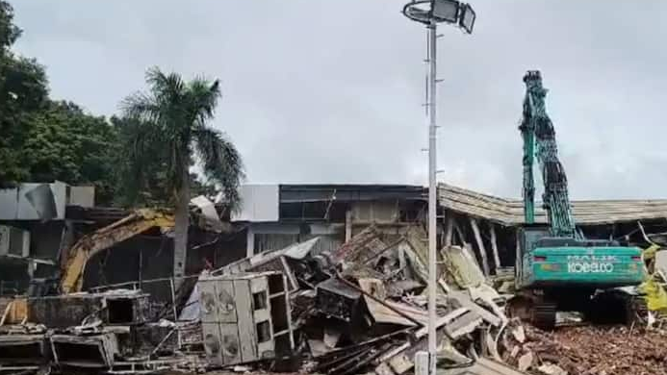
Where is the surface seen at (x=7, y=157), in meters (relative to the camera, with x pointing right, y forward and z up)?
(-9.57, 23.30, 0.89)

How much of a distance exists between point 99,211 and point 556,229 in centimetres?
1586

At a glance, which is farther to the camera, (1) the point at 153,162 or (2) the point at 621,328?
(1) the point at 153,162

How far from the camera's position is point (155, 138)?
2322 cm

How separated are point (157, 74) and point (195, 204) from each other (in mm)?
5381

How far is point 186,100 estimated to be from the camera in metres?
23.4

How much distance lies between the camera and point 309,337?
1518 centimetres

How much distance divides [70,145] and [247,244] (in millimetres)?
11232

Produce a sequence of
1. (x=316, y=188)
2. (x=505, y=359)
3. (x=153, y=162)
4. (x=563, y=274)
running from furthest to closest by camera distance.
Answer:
1. (x=316, y=188)
2. (x=153, y=162)
3. (x=563, y=274)
4. (x=505, y=359)

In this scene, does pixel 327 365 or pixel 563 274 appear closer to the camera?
pixel 327 365

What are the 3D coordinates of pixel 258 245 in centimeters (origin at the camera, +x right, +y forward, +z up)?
(-264, 2808, -205)

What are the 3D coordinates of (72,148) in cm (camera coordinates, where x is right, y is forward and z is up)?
(-1126, 3433, 168)

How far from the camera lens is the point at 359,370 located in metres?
13.1

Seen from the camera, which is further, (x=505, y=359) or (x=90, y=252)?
(x=90, y=252)

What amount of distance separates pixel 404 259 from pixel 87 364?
9.44 meters

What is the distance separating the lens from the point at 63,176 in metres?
32.9

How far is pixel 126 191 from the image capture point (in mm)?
23670

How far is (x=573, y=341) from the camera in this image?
15.9 m

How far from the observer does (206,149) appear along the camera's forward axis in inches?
932

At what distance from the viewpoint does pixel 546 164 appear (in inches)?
873

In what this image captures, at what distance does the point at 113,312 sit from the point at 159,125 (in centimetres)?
882

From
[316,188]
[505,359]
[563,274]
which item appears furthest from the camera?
[316,188]

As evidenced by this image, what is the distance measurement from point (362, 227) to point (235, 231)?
14.7 ft
